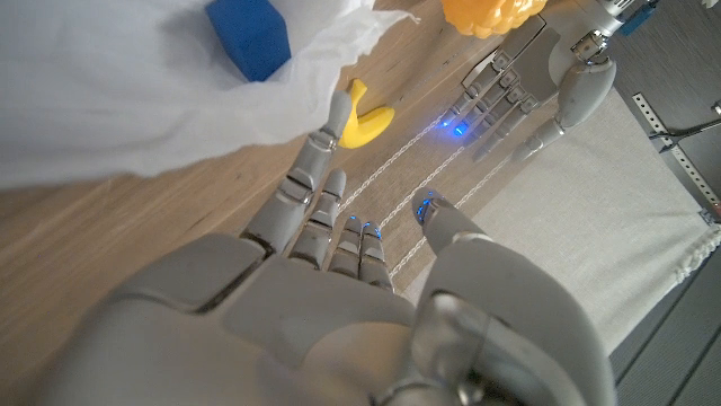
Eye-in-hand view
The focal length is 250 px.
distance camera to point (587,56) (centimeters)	26.1
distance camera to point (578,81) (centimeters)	27.3
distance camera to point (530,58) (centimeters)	29.2
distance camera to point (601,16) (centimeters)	24.6
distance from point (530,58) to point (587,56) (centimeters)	5.3
